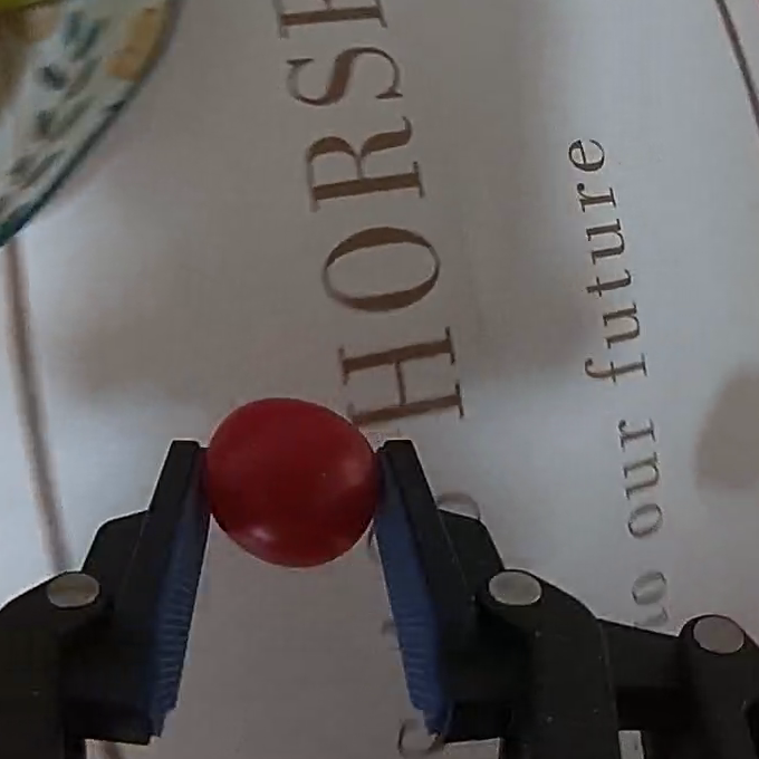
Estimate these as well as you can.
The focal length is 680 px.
Question: Does the small red fruit seen at (290, 471) span more than 60 mm in width? (Y/N)
Answer: N

Question: Which way along the image's horizontal axis does the plate seen at (79, 54) need to go to meet the small red fruit seen at (290, 471)? Reply with left or right.
Answer: right

Question: vertically in the picture, does the small red fruit seen at (290, 471) go down or up to reach the plate seen at (79, 54)?
Answer: up

